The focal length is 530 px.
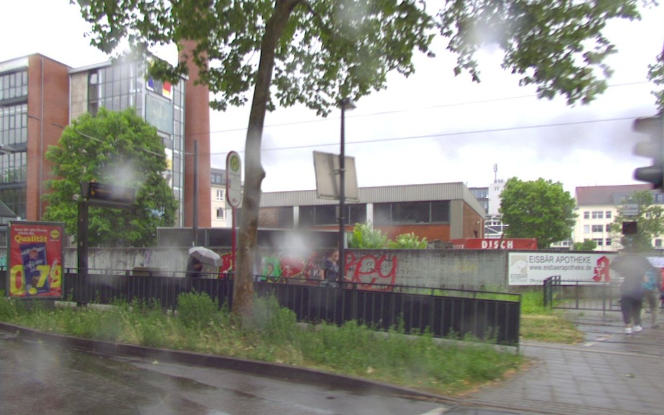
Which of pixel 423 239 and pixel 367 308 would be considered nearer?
pixel 367 308

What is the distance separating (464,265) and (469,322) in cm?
1203

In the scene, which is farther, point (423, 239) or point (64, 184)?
point (64, 184)

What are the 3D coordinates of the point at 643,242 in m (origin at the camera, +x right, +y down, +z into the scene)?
(29.51, 3.40, 54.55)

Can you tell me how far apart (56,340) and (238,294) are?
3609mm

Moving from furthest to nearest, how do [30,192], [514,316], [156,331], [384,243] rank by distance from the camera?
[30,192]
[384,243]
[514,316]
[156,331]

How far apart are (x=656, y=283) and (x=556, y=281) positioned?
20.8 ft

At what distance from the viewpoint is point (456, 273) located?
823 inches

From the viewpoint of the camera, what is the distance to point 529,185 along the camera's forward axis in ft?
163

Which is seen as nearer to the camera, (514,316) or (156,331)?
(156,331)

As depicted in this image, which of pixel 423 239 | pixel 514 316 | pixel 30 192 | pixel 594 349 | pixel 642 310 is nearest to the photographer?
pixel 514 316

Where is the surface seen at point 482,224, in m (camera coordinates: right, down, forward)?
(9.90, 1.16, 36.78)

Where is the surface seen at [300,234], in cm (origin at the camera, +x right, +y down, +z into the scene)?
(-139, 114, 2299)

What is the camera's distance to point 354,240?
73.0 feet

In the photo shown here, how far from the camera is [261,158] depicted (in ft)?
30.4

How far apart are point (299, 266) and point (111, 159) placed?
26071mm

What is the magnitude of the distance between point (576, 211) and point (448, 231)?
29863mm

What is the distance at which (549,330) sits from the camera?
12285mm

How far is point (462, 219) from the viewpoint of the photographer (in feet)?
84.3

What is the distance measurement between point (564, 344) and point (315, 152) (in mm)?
5783

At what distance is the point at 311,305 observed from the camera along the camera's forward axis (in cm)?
1018

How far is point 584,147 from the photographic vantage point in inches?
689

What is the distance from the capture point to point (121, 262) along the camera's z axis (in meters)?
24.2
